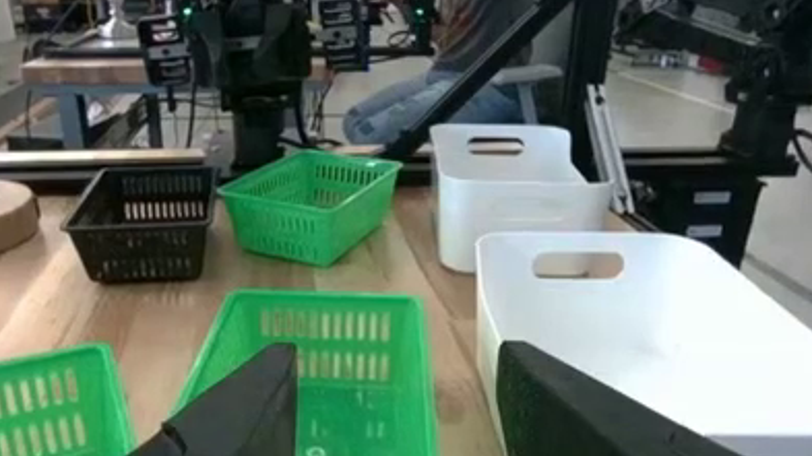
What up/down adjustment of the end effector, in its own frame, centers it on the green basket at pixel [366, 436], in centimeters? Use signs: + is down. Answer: 15.9
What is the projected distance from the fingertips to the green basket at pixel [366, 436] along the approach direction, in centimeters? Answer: 21.3
